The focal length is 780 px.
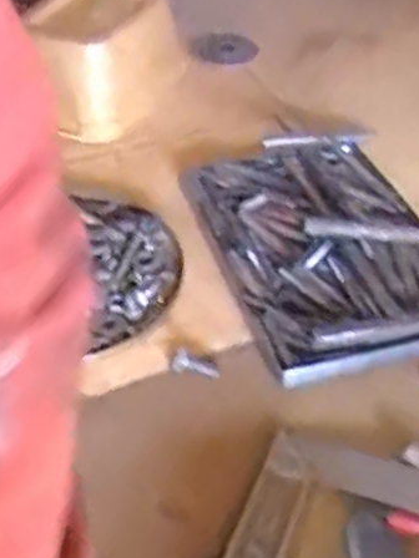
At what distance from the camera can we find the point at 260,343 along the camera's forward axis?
54.3 cm

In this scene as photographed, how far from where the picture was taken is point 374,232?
0.605 meters

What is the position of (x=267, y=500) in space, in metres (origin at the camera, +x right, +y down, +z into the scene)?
(0.033, 0.127, 0.456)

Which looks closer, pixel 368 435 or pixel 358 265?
pixel 368 435

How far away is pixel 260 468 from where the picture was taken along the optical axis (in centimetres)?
48.0

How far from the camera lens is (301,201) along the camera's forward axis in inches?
25.44

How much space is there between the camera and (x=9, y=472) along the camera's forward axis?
0.916ft

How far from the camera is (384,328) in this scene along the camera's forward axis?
529mm

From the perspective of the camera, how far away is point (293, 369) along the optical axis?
1.676 feet

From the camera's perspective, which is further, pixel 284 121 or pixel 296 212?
pixel 284 121

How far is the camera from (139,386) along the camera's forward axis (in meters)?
0.526

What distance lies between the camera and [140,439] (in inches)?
19.82

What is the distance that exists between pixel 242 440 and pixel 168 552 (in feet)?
0.271

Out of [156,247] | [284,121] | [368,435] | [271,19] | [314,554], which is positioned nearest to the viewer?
[314,554]

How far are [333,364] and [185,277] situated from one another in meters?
0.135

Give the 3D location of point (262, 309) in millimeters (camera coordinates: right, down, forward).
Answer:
(38, 22, 560)

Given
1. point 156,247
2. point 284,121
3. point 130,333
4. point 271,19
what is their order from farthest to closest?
point 271,19 → point 284,121 → point 156,247 → point 130,333

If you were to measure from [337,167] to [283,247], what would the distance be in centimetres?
11.6

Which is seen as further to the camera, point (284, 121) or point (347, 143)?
point (284, 121)

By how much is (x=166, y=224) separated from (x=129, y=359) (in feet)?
0.441

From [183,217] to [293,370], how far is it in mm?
180

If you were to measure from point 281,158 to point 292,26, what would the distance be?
45.7 centimetres

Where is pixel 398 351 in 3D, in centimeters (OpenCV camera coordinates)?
(12.6, 4.8, 52.7)
